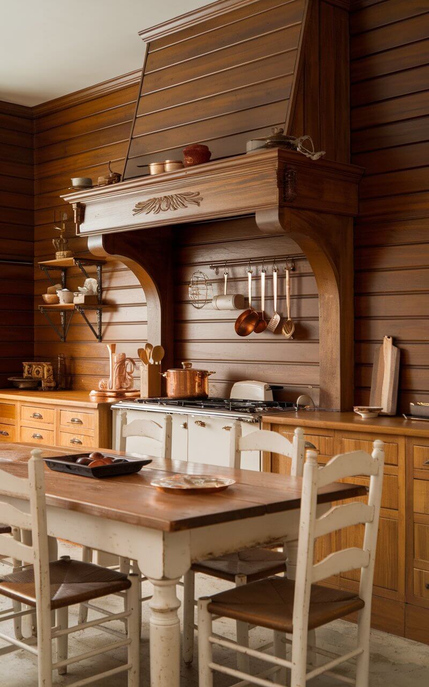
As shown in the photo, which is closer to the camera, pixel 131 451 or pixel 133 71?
pixel 131 451

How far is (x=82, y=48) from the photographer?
476cm

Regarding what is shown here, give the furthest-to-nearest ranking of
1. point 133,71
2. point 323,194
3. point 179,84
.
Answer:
point 133,71
point 179,84
point 323,194

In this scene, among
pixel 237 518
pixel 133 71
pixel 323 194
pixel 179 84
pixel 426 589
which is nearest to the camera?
pixel 237 518

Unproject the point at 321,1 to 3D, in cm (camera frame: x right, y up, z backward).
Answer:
(53, 169, -373)

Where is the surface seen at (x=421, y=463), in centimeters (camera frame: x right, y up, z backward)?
(82, -48, -302)

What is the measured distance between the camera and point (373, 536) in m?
2.23

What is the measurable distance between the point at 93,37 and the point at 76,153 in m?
1.17

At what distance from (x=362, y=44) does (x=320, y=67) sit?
288 millimetres

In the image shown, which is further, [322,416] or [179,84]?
[179,84]

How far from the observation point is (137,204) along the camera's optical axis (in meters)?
4.25

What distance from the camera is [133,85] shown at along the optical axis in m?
5.18

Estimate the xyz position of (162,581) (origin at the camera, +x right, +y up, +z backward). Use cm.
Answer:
(-14, -62, -196)

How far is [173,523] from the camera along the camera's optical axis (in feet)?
6.21

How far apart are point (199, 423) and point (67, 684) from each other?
1.54 metres

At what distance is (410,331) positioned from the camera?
3631 mm

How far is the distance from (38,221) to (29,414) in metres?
1.70

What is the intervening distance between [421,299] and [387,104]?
38.6 inches

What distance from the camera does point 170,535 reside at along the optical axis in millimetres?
1955

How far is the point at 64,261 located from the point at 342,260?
2.37 meters

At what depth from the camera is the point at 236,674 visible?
2.11m

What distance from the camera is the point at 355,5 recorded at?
3.86 meters

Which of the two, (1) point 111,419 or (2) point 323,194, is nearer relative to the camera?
(2) point 323,194
